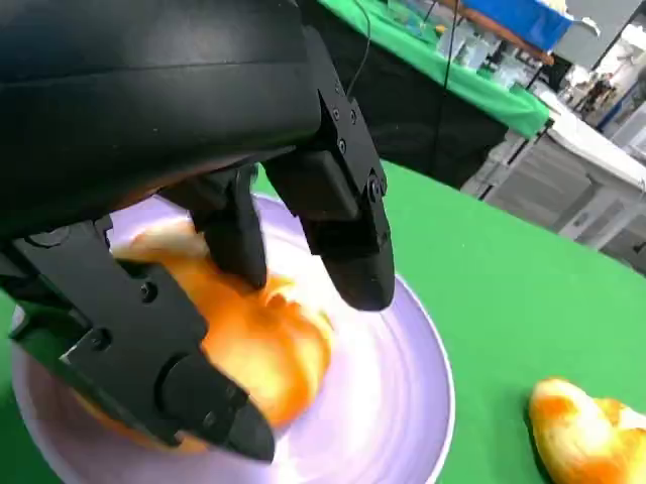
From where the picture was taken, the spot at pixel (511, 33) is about 85.5 cm away.
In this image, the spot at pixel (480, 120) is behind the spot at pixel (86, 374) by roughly 79.6 cm.
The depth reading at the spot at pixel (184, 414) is 9.1 cm.
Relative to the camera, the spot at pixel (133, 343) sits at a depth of 8.3 cm.
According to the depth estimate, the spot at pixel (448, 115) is 86.5 cm from the camera.
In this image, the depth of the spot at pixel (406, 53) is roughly 79.3 cm.
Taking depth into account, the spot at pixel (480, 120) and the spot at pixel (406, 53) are 22.4 cm apart.
